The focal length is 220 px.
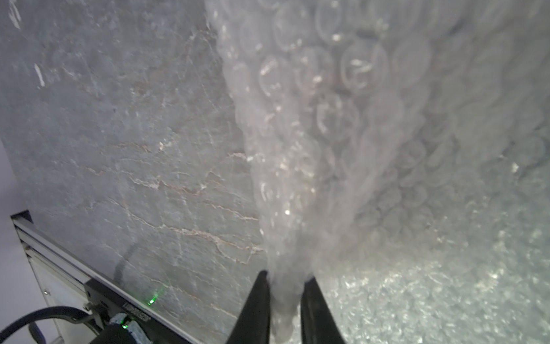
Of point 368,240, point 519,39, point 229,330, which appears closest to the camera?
point 519,39

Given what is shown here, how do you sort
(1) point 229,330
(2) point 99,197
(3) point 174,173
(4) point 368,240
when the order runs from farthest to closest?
(2) point 99,197, (1) point 229,330, (3) point 174,173, (4) point 368,240

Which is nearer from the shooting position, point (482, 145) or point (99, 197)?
point (482, 145)

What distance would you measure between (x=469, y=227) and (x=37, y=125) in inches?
14.84

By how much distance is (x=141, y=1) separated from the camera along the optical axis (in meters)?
0.13

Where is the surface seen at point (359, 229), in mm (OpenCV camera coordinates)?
(45, 27, 116)

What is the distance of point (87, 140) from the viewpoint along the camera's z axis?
0.21 meters

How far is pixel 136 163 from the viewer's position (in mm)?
187

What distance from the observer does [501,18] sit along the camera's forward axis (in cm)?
6.9

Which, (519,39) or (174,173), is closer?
(519,39)

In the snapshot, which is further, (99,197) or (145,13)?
(99,197)

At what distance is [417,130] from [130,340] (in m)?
0.35

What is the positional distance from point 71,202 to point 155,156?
7.15 inches

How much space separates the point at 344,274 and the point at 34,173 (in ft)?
1.26

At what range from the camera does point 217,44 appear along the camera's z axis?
0.388 feet

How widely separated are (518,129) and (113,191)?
0.927ft

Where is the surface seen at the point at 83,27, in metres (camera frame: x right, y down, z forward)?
(-0.140, -0.099, 0.162)

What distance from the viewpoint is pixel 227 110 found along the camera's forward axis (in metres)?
0.13

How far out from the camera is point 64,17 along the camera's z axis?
168 millimetres

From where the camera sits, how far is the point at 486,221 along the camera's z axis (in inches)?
3.57

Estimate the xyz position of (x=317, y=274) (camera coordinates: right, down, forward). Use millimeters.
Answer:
(26, 57, 135)

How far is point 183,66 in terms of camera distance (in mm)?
133

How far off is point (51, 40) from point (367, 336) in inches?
12.30
